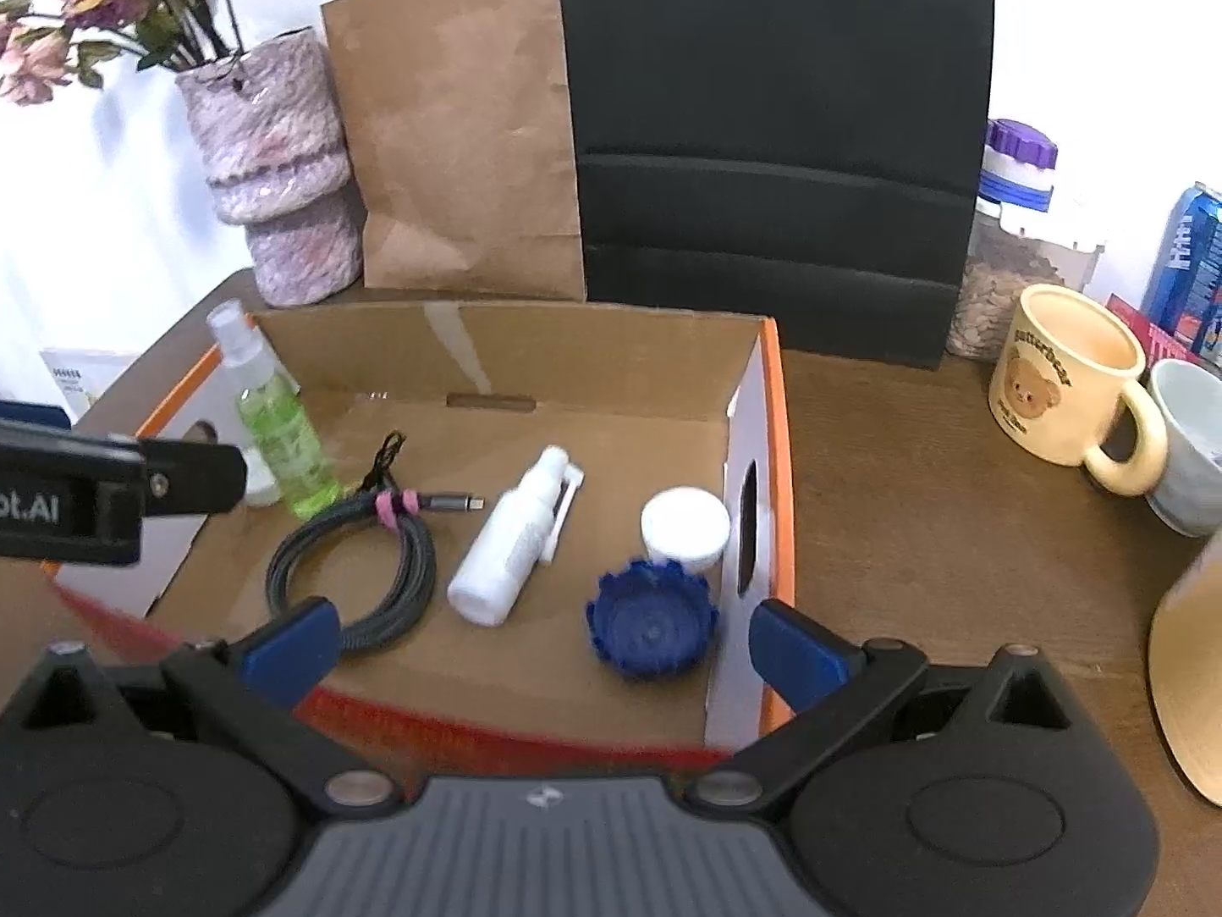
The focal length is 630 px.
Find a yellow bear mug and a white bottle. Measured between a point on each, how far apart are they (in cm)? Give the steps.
Yellow bear mug: at (1069, 365), depth ≈ 25.9 cm
White bottle: at (519, 537), depth ≈ 28.0 cm
Offset across the image ≈ 31.7 cm
Depth offset = 28.0 − 25.9 = 2.1 cm
Straight-line distance = √(offset across the image² + depth offset²) = √(31.7² + 2.1²) = 31.8 cm
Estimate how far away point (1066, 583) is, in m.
0.241
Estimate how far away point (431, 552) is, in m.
0.300
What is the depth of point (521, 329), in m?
0.350
